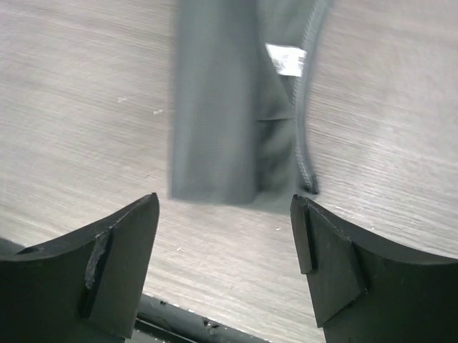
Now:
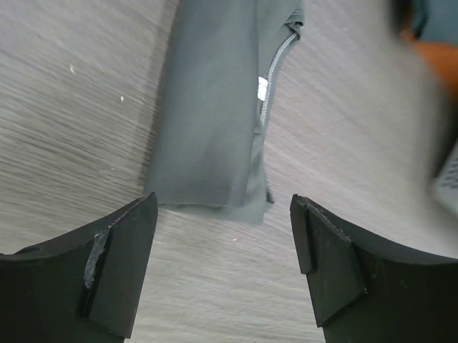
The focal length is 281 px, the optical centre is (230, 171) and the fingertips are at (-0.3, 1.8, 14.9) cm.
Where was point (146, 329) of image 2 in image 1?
[200, 292]
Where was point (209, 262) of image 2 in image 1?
[251, 248]
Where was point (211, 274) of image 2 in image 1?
[255, 259]
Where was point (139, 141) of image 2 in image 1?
[172, 145]
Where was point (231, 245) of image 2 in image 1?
[275, 234]
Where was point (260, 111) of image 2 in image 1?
[294, 89]
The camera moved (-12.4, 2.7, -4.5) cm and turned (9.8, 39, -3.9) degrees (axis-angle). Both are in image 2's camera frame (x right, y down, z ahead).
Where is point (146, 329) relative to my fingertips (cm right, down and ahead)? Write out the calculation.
Match in image 1: (200, 292)
Lens distortion: small
Corrected for the turn = (200, 292) rotated by (-9.8, -39, 3.9) degrees = (-95, 418)
Shift in x = -95 - 146 = -241 px
Pixels from centre = -95 - 230 = -325 px
Depth = (focal length · move right - pixels from centre · move ahead) / shift = (281 · (-12.4) - (-325) · (-4.5)) / (-241) = (-3484.4 - 1462.5) / (-241) = -4946.9 / (-241) = 20.5 cm
Right of the camera ≈ -6.2 cm
Down from the camera ≈ 11.7 cm
From the fingertips = (right, down, depth) - fingertips = (-6.2, 11.7, 20.5) - (-0.3, 1.8, 14.9) = (-5.9, 9.9, 5.6) cm
If I closed now, would that point be between the fingertips? no
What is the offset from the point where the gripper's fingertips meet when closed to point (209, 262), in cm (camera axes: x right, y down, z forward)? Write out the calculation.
Match in image 1: (251, 248)
Lens distortion: small
Corrected for the turn = (251, 248) rotated by (-9.8, -39, 3.9) degrees = (18, 324)
Shift in x = 18 - 209 = -191 px
Pixels from centre = 18 - 230 = -212 px
Depth = (focal length · move right - pixels from centre · move ahead) / shift = (281 · (-12.4) - (-212) · (-4.5)) / (-191) = (-3484.4 - 954) / (-191) = -4438.4 / (-191) = 23.2 cm
Right of the camera = (x - centre x) · depth / focal length = (209 - 230) · 23.2 / 281 = -1.7 cm
Down from the camera = (y - centre y) · depth / focal length = (262 - 171) · 23.2 / 281 = 7.5 cm
From the fingertips = (right, down, depth) - fingertips = (-1.7, 7.5, 23.2) - (-0.3, 1.8, 14.9) = (-1.4, 5.7, 8.3) cm
If I closed now, would that point be between the fingertips? no
